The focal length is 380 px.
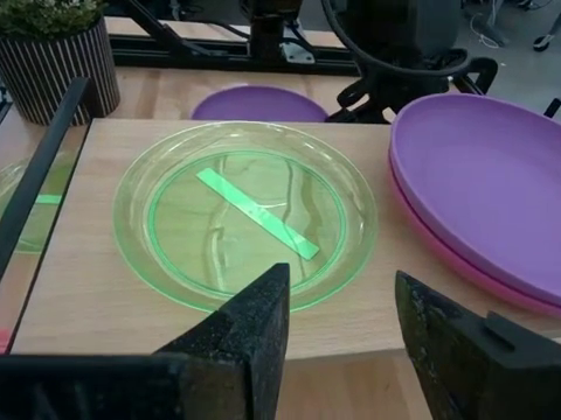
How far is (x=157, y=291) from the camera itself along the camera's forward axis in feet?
0.62

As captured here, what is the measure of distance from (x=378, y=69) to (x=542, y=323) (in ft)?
0.87

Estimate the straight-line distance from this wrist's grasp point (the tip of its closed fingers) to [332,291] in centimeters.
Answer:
8.8

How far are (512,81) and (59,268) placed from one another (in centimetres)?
298.3

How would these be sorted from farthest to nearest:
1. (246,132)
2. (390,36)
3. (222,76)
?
1. (222,76)
2. (390,36)
3. (246,132)

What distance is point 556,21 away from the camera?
282.3 cm

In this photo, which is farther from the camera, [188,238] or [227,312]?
[188,238]

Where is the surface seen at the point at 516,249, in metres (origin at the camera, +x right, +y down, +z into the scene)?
(0.144, 0.024, 0.221)

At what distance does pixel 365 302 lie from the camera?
195 mm

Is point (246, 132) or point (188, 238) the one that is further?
point (246, 132)

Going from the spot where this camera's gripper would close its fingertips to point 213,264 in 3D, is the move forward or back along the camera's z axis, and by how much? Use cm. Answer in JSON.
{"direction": "forward", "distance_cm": 9.3}

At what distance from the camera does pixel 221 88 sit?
0.59m

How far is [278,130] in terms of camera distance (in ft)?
0.93

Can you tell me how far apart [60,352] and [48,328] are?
0.56 inches

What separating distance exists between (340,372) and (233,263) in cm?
17.1

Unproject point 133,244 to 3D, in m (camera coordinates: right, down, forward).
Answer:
(-0.078, 0.018, 0.205)

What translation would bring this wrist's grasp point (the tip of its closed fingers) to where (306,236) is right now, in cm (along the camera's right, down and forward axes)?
(-0.1, -0.4, 11.1)

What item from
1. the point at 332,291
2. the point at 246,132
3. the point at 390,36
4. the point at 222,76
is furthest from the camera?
the point at 222,76

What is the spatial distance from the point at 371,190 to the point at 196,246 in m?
0.12

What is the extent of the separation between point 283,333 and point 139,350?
0.343ft

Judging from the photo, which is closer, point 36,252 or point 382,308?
point 382,308

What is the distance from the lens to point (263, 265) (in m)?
0.20

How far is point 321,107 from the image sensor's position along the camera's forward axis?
21.33 inches

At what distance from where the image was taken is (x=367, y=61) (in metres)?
0.36

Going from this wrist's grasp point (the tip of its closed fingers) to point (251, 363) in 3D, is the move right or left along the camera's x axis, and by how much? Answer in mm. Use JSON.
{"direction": "left", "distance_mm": 21}

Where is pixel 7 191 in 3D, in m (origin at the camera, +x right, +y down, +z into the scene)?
(-0.288, -0.019, 0.412)

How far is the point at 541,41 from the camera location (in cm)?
285.7
